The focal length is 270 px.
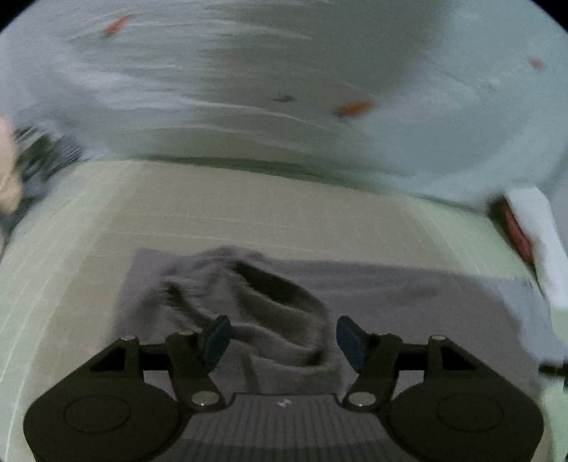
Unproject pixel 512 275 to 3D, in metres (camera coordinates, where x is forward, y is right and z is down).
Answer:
(0.432, 0.500, 0.042)

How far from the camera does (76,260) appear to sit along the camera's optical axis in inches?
10.68

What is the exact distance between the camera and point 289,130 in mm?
441

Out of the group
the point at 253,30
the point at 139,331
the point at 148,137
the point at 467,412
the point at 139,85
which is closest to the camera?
the point at 467,412

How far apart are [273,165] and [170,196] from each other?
0.709 ft

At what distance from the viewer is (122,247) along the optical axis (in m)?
0.31

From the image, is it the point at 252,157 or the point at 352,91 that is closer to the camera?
the point at 352,91

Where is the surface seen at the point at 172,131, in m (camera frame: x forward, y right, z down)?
(0.442, -0.219, -0.241)

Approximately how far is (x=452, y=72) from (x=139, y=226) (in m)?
0.58

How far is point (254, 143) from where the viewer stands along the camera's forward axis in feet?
1.53

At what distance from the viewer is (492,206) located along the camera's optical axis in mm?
607

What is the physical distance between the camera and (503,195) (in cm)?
55.3

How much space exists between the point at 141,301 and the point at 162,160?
377 mm

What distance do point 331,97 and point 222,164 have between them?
25.5 cm

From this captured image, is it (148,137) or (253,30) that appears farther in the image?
(148,137)

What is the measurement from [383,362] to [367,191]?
0.52m

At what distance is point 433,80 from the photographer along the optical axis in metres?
0.34

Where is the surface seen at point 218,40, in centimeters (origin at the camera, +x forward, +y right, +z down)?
(30.6, -10.7, -33.8)

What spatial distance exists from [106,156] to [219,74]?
0.35m

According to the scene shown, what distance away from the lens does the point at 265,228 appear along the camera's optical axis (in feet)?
1.26

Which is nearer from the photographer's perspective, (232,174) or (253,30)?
(253,30)

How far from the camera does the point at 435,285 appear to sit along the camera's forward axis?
35.5cm

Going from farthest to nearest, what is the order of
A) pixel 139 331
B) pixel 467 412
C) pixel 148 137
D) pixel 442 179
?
pixel 442 179, pixel 148 137, pixel 139 331, pixel 467 412
